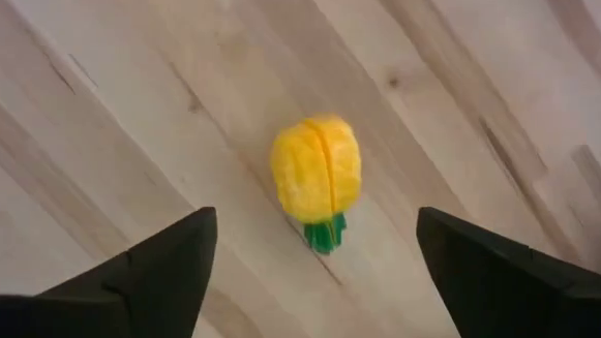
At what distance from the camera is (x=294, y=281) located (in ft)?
0.729

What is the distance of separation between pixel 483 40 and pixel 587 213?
13.6 cm

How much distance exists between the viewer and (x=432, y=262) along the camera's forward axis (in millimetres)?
98

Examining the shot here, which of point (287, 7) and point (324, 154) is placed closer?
point (324, 154)

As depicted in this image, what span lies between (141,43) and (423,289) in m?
0.236

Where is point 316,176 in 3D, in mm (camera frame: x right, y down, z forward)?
(7, 3, 163)

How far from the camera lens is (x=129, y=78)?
194mm

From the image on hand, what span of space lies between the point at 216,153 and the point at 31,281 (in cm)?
14.7

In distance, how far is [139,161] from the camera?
0.666ft

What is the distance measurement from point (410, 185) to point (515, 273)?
0.151 m

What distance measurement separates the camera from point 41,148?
0.198 m

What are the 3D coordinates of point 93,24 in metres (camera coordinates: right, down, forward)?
(-0.118, -0.083, 0.188)

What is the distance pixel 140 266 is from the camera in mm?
69

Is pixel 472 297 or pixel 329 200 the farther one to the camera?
pixel 329 200

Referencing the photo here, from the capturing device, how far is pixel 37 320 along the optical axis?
40 millimetres

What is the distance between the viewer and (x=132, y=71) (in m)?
0.194

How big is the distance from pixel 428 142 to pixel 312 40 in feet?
0.310

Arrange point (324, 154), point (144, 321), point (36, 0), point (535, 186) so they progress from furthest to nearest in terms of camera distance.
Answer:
point (535, 186)
point (36, 0)
point (324, 154)
point (144, 321)

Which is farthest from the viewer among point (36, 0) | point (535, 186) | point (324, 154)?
point (535, 186)

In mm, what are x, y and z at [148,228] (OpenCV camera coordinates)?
(-96, 38, 211)

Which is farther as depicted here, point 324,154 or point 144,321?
point 324,154

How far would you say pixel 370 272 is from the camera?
22.4 centimetres

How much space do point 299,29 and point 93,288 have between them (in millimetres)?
174
